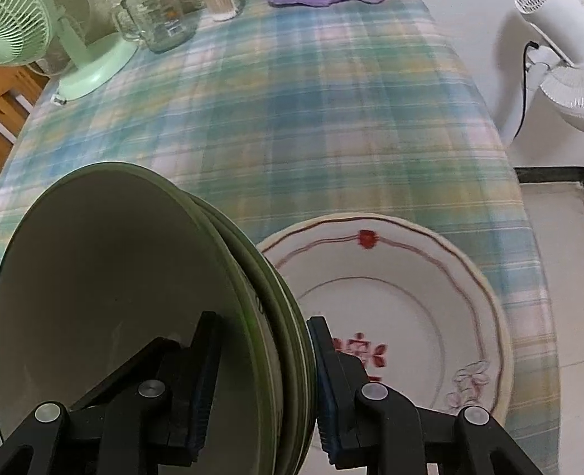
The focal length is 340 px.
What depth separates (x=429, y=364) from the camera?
0.627ft

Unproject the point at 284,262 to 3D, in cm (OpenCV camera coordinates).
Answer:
(-0.5, 1.6, 21.5)

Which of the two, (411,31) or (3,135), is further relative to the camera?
(3,135)

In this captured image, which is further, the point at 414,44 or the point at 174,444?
the point at 414,44

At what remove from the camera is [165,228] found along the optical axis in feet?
0.356

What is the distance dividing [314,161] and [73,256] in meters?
0.232

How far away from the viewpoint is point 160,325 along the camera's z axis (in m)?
0.129

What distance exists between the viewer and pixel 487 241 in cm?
24.4

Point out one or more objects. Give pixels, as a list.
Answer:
- red character (358, 349)

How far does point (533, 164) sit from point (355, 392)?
1.204 meters

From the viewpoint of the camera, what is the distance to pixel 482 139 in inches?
11.22

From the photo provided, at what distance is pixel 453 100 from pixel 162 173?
31.5 cm

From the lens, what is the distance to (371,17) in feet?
1.307

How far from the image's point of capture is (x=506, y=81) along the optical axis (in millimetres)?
634

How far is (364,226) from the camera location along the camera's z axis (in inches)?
8.35

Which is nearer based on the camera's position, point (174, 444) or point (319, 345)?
point (174, 444)

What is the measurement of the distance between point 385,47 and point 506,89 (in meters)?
0.513

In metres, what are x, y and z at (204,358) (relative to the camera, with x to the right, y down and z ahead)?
(-0.023, 0.033, 0.088)
